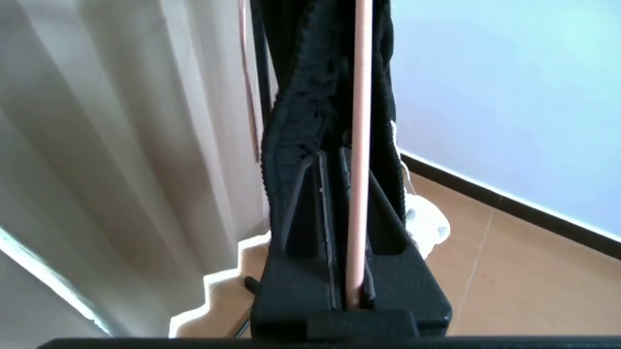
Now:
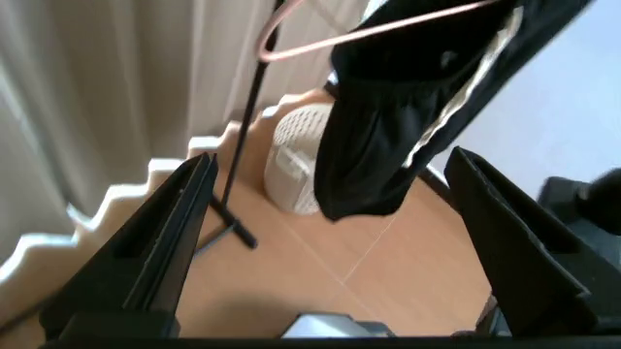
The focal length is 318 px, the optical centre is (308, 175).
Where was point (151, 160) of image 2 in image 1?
[204, 276]
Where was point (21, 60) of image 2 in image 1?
[60, 239]
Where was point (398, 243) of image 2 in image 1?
[490, 291]
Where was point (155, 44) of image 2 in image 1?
[175, 175]
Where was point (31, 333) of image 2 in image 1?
out of view
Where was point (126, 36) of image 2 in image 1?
[147, 180]
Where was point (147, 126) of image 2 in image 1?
[192, 246]
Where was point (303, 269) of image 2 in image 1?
out of view
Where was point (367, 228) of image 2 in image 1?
[447, 283]
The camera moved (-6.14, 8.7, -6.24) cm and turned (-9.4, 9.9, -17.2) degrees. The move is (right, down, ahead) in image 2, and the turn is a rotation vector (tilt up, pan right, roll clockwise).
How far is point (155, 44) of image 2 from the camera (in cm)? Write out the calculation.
Match in image 1: (175, 175)
Lens distortion: small
Corrected for the turn = (175, 175) rotated by (9.4, -9.9, 17.2) degrees = (116, 67)
Disparity in x = 116 − 155 = -39 px
Pixels from centre = 116 − 308 = -192 px
Depth = (focal length × move right − pixels from centre × move ahead) ÷ disparity = (318 × (-6.14) − (-192) × (-6.24)) ÷ (-39) = (-1952.52 − 1198.08) ÷ (-39) = -3150.6 ÷ (-39) = 80.8 cm
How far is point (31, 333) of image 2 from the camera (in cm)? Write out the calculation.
Match in image 1: out of view, so can't triangulate
Depth by eye ≈ 88.7 cm
